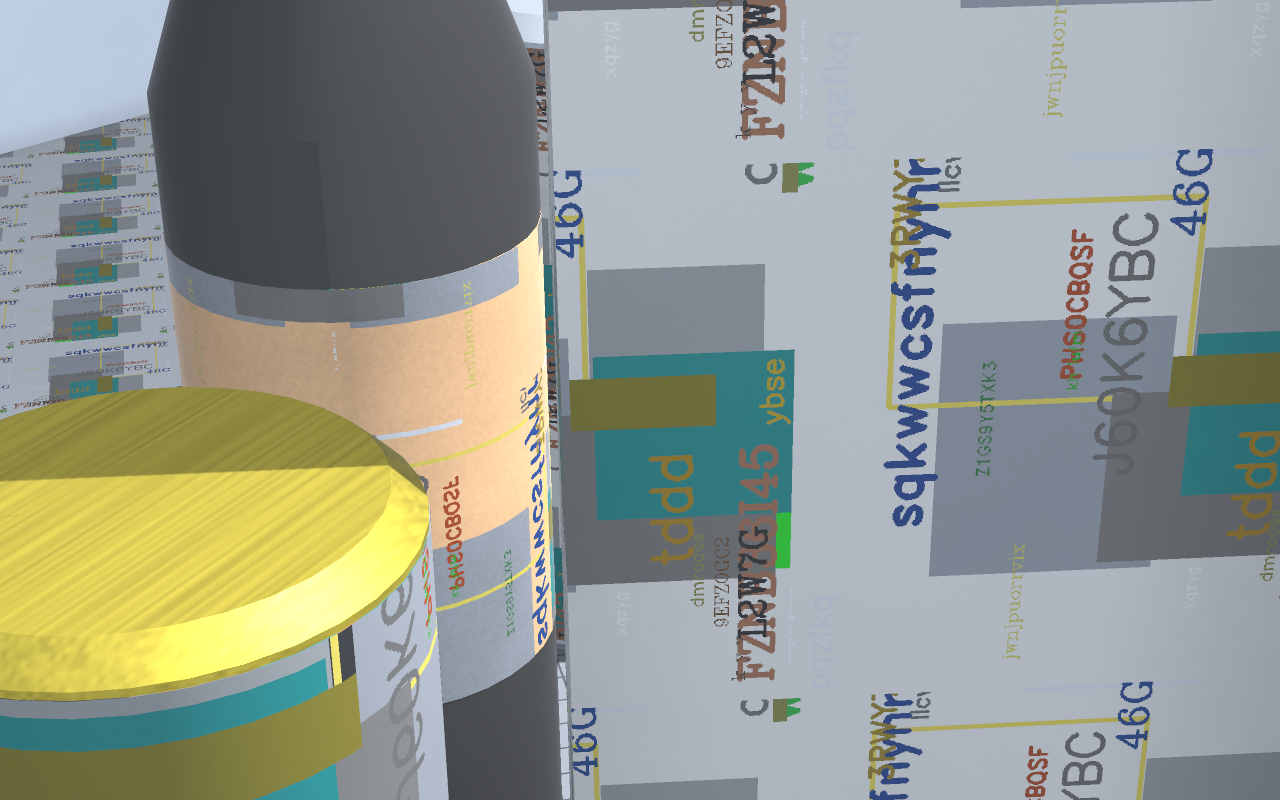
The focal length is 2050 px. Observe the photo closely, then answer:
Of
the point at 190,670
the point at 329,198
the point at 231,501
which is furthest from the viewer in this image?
the point at 329,198

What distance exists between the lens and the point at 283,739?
0.212 meters

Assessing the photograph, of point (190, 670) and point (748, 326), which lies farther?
point (748, 326)

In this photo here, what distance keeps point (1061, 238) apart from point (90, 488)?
118 mm

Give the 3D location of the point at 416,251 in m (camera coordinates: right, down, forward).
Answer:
(-0.033, -0.022, 0.303)

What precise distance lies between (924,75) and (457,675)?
5.67 inches

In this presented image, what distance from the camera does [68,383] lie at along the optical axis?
2.482m

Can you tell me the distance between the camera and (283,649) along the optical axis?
20.8cm

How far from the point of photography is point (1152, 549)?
0.266 m

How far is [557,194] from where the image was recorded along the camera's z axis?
9.44 inches

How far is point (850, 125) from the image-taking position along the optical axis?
23.8 centimetres

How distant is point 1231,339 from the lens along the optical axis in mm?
254

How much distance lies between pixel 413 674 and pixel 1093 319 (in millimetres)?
93

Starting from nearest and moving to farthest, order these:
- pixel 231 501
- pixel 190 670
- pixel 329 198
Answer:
1. pixel 190 670
2. pixel 231 501
3. pixel 329 198

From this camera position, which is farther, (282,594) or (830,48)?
(830,48)

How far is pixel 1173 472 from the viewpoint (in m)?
0.261

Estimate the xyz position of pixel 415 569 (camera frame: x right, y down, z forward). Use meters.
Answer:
(-0.025, 0.019, 0.225)

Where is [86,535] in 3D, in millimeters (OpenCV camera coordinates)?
(-60, 15, 222)

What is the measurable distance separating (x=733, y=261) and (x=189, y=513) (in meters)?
0.070

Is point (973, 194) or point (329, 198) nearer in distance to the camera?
point (973, 194)

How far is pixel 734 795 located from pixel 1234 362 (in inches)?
3.46

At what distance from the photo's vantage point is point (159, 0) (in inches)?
133.75

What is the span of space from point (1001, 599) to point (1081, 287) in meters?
0.044
